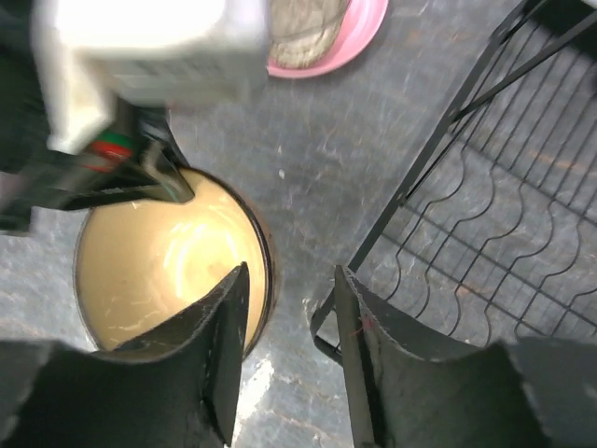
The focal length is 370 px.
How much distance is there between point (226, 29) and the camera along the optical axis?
0.281 ft

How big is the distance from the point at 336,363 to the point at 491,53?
375mm

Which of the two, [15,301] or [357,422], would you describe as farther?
[15,301]

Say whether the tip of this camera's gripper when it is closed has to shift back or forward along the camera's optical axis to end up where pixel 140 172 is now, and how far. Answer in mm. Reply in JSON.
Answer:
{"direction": "forward", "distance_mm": 38}

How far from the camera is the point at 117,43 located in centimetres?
8.6

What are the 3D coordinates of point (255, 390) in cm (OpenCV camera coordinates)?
(-4.3, 17.3, 37.8)

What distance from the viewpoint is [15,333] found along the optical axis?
0.38 m

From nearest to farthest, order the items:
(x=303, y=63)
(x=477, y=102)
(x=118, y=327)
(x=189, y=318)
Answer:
(x=189, y=318), (x=118, y=327), (x=477, y=102), (x=303, y=63)

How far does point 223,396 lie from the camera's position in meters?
0.09

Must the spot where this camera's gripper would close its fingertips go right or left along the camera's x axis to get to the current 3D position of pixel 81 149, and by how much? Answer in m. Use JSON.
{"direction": "left", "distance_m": 0.066}

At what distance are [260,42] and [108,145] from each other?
0.06 metres

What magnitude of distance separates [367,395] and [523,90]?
0.43 meters

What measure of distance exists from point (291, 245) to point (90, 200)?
22.3 cm

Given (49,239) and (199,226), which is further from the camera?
(49,239)

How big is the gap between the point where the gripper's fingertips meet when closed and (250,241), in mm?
95

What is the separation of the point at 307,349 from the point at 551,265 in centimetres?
27.2

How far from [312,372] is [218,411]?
12.58 inches

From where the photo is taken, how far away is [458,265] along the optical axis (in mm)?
381

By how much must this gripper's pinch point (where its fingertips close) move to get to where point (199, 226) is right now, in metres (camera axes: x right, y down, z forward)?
(-0.068, -0.019, 0.111)

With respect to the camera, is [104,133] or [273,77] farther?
[273,77]

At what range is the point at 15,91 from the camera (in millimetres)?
117

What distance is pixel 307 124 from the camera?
1.302 feet

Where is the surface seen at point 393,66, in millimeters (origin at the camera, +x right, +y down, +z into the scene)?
(107, -175, 402)

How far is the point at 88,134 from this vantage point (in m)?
0.11

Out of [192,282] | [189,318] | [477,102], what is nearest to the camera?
[189,318]

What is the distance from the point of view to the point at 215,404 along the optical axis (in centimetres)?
8.0

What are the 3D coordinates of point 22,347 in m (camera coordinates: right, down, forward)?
(-0.026, 0.012, 0.034)
